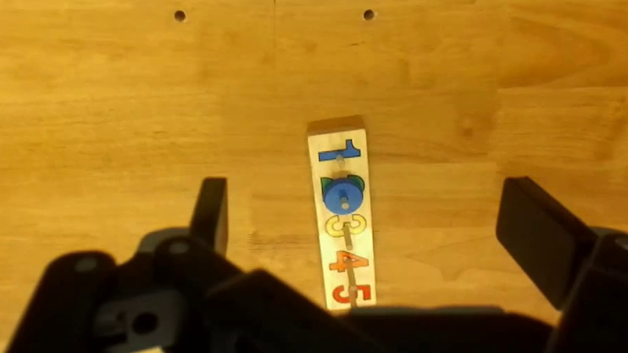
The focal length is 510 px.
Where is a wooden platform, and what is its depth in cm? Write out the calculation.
Location: (321, 214)
Opposite edges: (317, 217), (371, 211)
Size in the image = √((371 - 317)² + (217 - 211)²) = 54 px
Physical size ≈ 5.4 cm
Distance = focal length · physical size / size in the image = 510 · 5.4 / 54 = 51.0 cm
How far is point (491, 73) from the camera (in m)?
0.45
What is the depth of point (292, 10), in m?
0.43
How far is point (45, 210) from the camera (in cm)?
51.3
